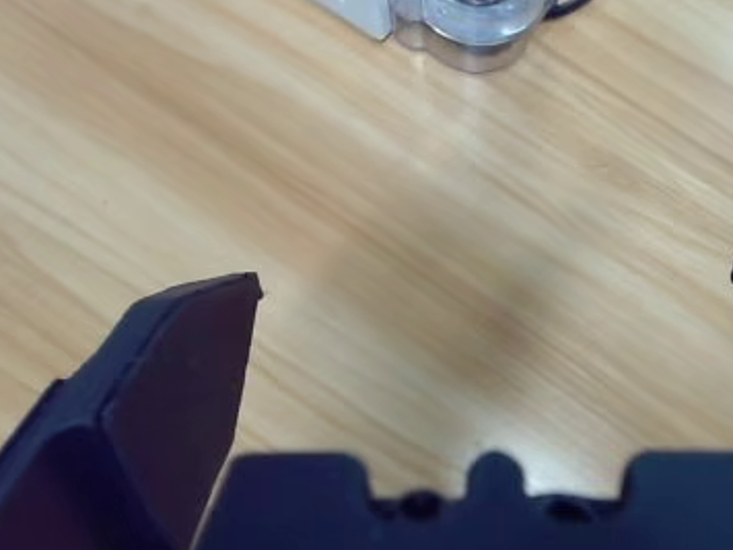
**Along the viewing direction, how far away is point 330,474?**
Point 330,474 sits about 0.062 m away.

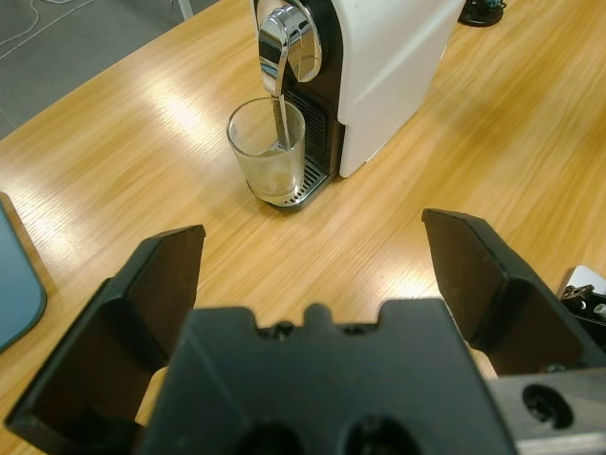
**Along the viewing direction, how far away is point 134,335?**
Point 134,335 sits about 0.079 m away.

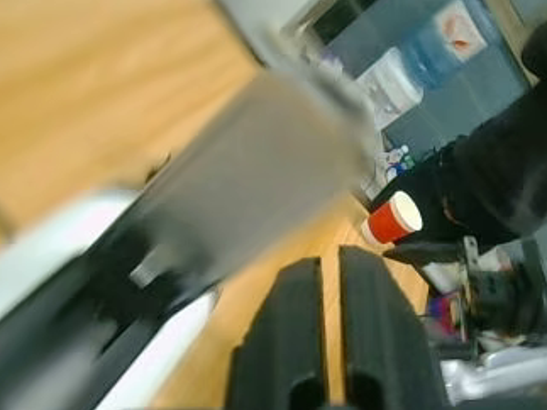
**Along the viewing direction, how far away is point 392,70?**
Point 392,70 sits about 2.666 m away.

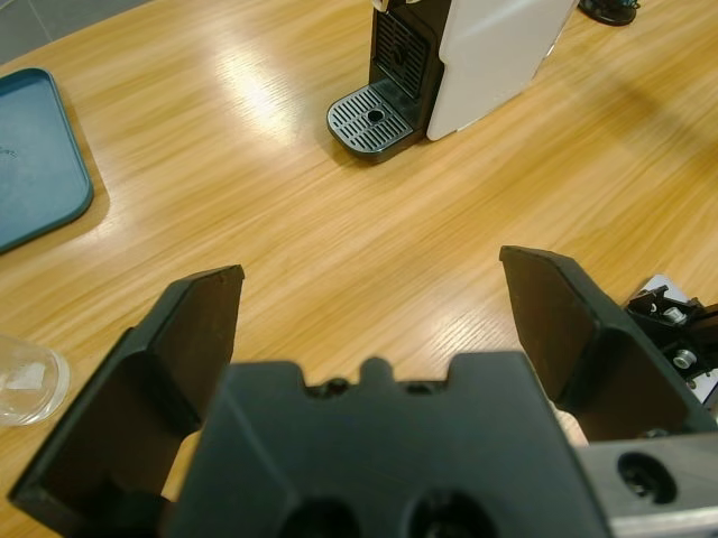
**Along the viewing direction, how far away is point 101,312?**
Point 101,312 sits about 0.303 m away.

